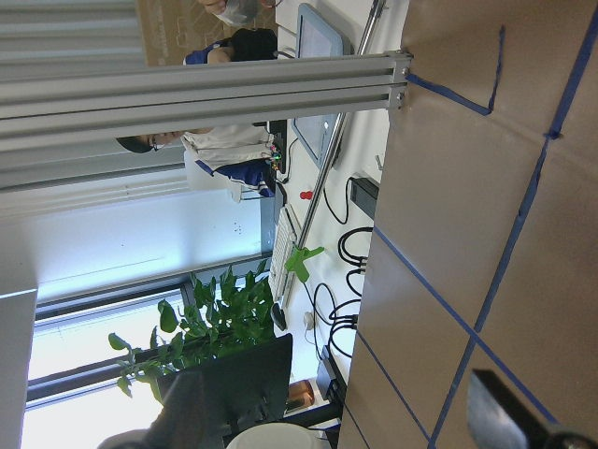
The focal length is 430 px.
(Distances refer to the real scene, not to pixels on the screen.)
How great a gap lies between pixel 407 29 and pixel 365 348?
54.5 centimetres

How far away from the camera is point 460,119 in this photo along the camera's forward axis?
1.543ft

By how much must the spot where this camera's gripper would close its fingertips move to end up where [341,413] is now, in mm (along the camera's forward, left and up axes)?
(951, -92, -426)

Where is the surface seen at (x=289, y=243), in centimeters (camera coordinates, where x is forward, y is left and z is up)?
(125.5, 3.4, -5.5)

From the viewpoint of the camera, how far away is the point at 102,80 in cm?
40.6

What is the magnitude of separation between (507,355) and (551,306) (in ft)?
0.30

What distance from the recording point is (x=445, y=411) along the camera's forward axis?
1.979 feet

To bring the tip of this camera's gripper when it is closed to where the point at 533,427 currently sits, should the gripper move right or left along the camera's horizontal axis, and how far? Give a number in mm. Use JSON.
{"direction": "right", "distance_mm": 47}

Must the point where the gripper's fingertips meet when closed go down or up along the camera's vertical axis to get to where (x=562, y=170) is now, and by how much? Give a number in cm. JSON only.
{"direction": "up", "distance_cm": 10.3}

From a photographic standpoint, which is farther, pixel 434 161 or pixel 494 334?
pixel 434 161

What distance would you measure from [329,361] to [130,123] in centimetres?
90.7

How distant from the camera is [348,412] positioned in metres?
0.95

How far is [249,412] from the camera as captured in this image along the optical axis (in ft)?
3.71

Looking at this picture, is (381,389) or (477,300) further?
(381,389)

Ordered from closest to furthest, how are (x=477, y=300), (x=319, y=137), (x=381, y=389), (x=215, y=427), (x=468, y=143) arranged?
(x=468, y=143), (x=477, y=300), (x=381, y=389), (x=319, y=137), (x=215, y=427)

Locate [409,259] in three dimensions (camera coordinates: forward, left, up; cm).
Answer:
(61.5, -15.4, -5.0)

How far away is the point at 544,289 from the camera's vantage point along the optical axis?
1.345 ft

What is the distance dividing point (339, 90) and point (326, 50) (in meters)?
0.36

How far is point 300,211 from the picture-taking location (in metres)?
1.20

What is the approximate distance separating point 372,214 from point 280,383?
0.57 metres

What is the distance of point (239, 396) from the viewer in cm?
107.2

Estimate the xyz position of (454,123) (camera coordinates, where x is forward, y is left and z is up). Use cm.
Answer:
(47.9, -16.9, 11.1)

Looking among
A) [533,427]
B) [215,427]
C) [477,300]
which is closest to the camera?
[533,427]

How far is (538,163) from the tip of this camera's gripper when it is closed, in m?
0.33

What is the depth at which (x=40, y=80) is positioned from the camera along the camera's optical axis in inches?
15.40

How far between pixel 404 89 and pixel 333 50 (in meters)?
0.31

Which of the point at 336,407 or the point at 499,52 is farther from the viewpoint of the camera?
the point at 336,407
